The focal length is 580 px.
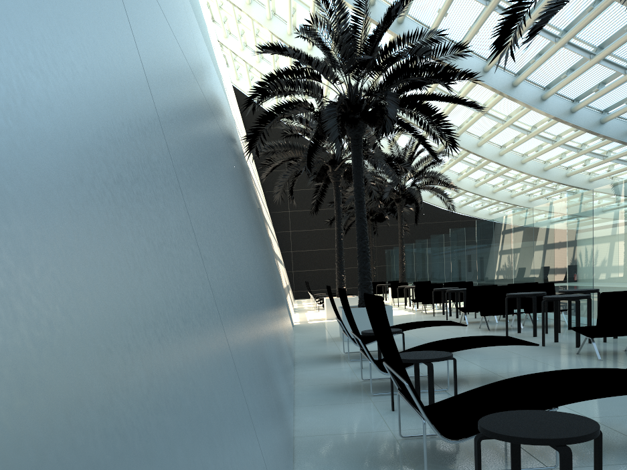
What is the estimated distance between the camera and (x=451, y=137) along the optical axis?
11.8 m

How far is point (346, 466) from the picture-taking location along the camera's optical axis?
3748 mm

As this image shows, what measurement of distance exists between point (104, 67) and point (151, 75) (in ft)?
3.37

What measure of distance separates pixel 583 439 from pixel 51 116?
2437 mm

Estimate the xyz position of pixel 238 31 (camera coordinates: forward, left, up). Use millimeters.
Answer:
(28501, 3386, 8994)

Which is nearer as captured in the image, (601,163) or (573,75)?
(573,75)

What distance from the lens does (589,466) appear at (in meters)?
3.50

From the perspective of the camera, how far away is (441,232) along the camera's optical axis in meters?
37.0

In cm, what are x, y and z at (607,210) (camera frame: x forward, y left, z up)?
(1113, -543, 43)

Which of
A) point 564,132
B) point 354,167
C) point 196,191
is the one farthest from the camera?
point 564,132

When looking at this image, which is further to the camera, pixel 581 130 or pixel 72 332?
pixel 581 130

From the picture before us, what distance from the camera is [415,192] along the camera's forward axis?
2418 centimetres

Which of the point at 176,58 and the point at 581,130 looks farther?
the point at 581,130

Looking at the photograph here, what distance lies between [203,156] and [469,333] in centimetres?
862

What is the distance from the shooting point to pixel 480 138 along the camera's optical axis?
24608 millimetres

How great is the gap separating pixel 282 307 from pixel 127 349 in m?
10.0

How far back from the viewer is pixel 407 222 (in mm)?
37012

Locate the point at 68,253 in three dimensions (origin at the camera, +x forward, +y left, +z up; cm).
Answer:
(103, 43, -3)

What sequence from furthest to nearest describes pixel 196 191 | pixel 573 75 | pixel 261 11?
1. pixel 261 11
2. pixel 573 75
3. pixel 196 191

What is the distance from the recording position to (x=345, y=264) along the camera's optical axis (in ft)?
120

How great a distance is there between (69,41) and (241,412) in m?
1.48

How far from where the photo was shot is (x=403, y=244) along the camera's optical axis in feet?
83.2

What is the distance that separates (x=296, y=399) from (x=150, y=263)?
475 cm
